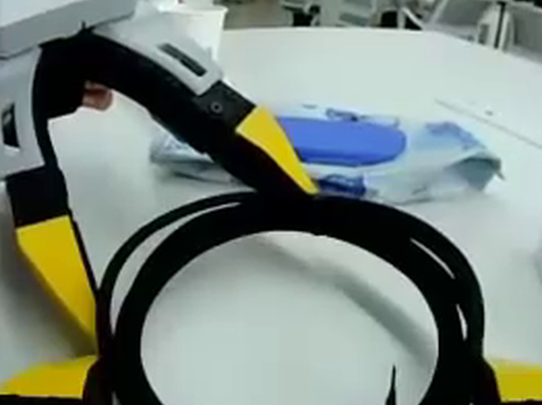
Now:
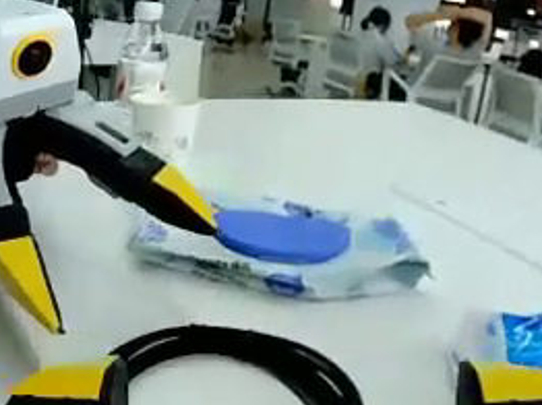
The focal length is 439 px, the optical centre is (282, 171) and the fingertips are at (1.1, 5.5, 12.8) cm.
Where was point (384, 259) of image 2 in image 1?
[449, 156]
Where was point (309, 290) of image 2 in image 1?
[371, 192]
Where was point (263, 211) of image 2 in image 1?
[303, 117]
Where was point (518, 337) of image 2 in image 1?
out of view
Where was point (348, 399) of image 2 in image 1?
[462, 283]
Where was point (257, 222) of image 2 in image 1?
[298, 126]
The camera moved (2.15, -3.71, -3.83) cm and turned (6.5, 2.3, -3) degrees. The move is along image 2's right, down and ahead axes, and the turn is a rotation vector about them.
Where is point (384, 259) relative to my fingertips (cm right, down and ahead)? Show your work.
Match in image 1: (449, 156)
Lens distortion: too large to triangulate
Estimated depth ≈ 29.8 cm
Right of the camera ≈ 7.1 cm
Down from the camera ≈ 6.2 cm
Offset = (right, down, depth) - fingertips = (7.1, 6.2, 29.8) - (1.1, 5.5, 12.8) = (6.0, 0.7, 17.0) cm
Is that point where the fingertips would close? no
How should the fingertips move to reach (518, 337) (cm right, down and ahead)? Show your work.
Match in image 1: out of view, so can't triangulate
Estimated depth ≈ 18.2 cm
Right of the camera ≈ 11.6 cm
Down from the camera ≈ 8.2 cm
Offset = (right, down, depth) - fingertips = (11.6, 8.2, 18.2) - (1.1, 5.5, 12.8) = (10.5, 2.7, 5.4) cm
Is that point where the fingertips would close? no
